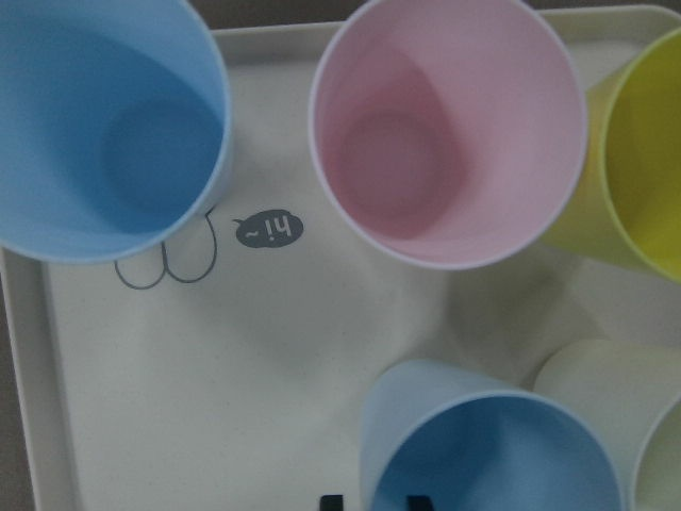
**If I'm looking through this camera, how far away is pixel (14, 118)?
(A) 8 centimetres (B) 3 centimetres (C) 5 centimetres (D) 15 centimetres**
D

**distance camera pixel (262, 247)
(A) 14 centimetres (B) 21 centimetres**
B

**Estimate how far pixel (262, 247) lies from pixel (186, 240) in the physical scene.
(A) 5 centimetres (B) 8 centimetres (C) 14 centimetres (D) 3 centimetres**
D

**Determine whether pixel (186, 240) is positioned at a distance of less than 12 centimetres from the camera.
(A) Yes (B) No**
B

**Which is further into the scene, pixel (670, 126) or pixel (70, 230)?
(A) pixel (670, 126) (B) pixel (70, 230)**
A

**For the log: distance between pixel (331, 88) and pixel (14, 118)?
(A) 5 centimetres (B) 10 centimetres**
B

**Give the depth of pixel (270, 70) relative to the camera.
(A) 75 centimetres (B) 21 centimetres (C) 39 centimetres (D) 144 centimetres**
B

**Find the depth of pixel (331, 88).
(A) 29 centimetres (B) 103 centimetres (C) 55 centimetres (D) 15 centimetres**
D

